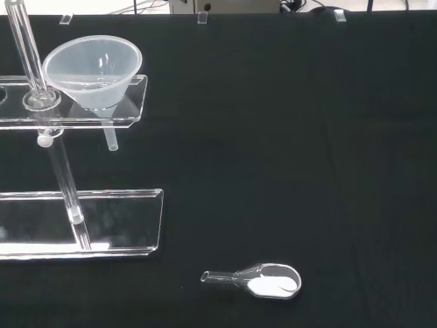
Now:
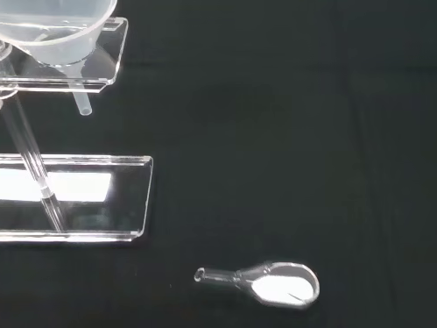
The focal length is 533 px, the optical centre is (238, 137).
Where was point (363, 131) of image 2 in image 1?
[336, 164]
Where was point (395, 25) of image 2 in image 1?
[360, 81]
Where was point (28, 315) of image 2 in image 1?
[67, 313]
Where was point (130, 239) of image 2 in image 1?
[146, 253]
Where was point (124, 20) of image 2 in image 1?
[144, 76]
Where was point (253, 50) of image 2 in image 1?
[243, 104]
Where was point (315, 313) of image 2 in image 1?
[298, 302]
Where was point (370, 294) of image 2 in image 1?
[342, 288]
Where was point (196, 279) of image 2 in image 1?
[202, 280]
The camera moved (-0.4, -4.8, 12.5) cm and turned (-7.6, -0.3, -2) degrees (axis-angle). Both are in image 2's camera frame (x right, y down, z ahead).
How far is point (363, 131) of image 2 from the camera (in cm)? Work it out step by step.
Same point in image 1: (336, 164)
Lens distortion: small
Without the rotation = (336, 164) rotated by (7.6, 0.3, 2) degrees = (339, 97)
Shift in y = 97 - 131 = -34 px
Pixels from centre = 97 - 137 = -40 px
Depth = (focal length · move down - pixels from centre · move ahead) / shift = (533 · (-4.8) - (-40) · 12.5) / (-34) = (-2558.4 - (-500)) / (-34) = -2058.4 / (-34) = 60.5 cm
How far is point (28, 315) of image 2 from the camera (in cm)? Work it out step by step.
Same point in image 1: (67, 313)
Lens distortion: small
Without the rotation = (67, 313) rotated by (7.6, 0.3, 2) degrees = (71, 232)
Shift in y = 232 - 315 = -83 px
Pixels from centre = 232 - 137 = 95 px
Depth = (focal length · move down - pixels from centre · move ahead) / shift = (533 · (-4.8) - 95 · 12.5) / (-83) = (-2558.4 - 1187.5) / (-83) = -3745.9 / (-83) = 45.1 cm
